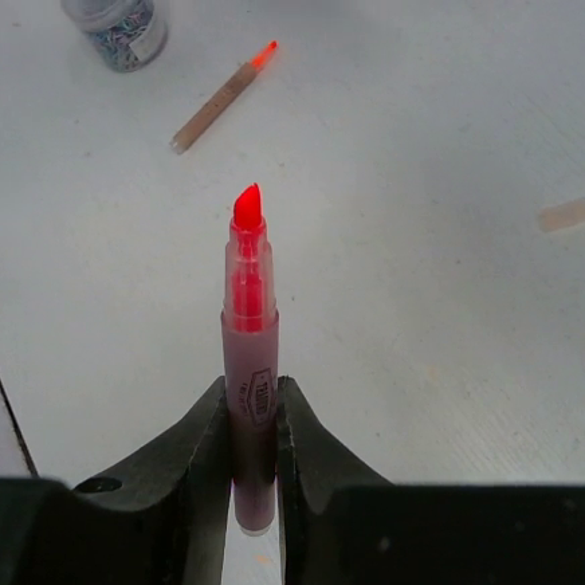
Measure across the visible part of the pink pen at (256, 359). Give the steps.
Actual size: about 1.1 cm
Edges: (224, 359), (277, 359)
Size in pixels = 277 - 224 = 53 px
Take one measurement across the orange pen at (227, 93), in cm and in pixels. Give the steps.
Actual size: about 10.6 cm
Edges: (174, 149), (276, 43)
Size in pixels = sqrt((276 - 174)^2 + (149 - 43)^2) = 147 px
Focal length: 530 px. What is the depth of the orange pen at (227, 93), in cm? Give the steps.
Depth = focal length * actual size / size in pixels = 530 * 10.6 / 147 = 38.2 cm
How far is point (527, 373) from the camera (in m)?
0.282
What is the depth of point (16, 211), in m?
0.400
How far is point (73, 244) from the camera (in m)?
0.379
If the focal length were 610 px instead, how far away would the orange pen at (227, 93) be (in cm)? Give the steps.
Depth = focal length * actual size / size in pixels = 610 * 10.6 / 147 = 44.0 cm
